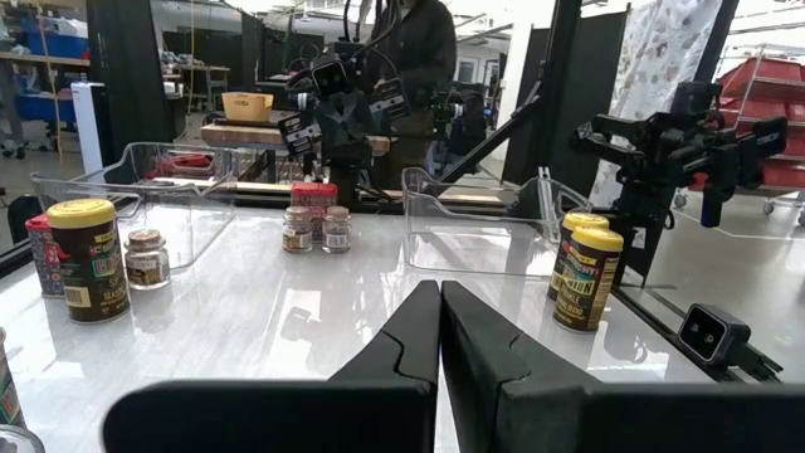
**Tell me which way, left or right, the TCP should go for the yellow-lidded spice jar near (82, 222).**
Left.

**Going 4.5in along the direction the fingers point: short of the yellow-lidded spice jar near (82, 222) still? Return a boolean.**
True

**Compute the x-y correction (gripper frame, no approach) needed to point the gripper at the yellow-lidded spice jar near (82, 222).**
Left by 11.5in, then down by 2.3in.

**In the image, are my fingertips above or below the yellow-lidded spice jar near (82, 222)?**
Below.

